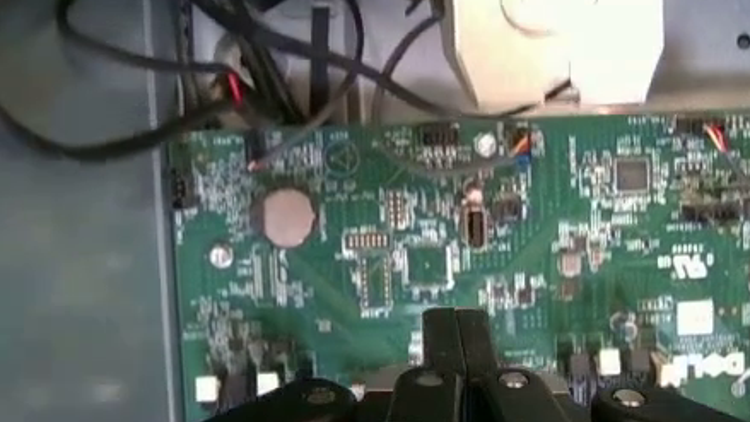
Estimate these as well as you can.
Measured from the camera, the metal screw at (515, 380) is 109 millimeters away.
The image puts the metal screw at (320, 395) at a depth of 101 millimeters.
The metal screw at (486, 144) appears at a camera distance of 236 millimeters.
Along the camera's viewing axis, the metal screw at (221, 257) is 237 millimeters out.
